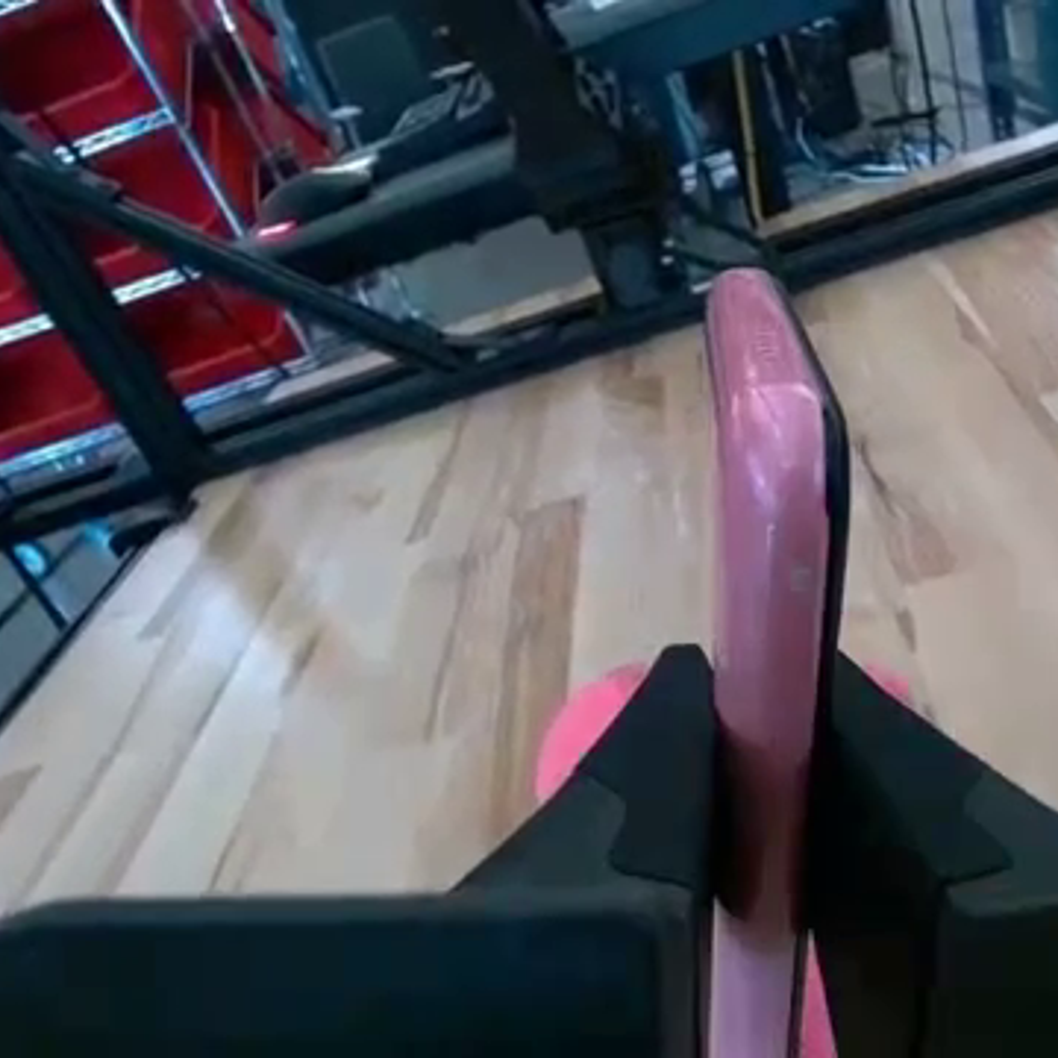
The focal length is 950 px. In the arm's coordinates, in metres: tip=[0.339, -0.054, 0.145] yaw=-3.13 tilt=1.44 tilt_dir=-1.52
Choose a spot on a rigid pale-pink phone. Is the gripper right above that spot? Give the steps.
Rigid pale-pink phone: pixel (768, 504)
Where the gripper would land: below the picture
Offset right in the picture ≈ 0.008 m
Offset up in the picture ≈ -0.026 m (measured parallel to the ground, though from here the point appears above the landing spot)
Picture right, in the arm's axes = (cos(yaw), sin(yaw)) = (cos(-3.13), sin(-3.13)) = (-1.000, -0.012)
Picture up, in the arm's axes = (-sin(yaw), cos(yaw)) = (0.012, -1.000)
Move = offset right * picture right + offset up * picture up = 0.008 * (-1.000, -0.012) + (-0.026) * (0.012, -1.000) = (-0.008, 0.026) m
Goal = tip + move = (0.339, -0.054) + (-0.008, 0.026) = (0.331, -0.028) m
Length of the move = sqrt((-0.008)^2 + 0.026^2) = 0.027 m
Lined up (within 0.02 m)? 0.027 >= 0.02, so no
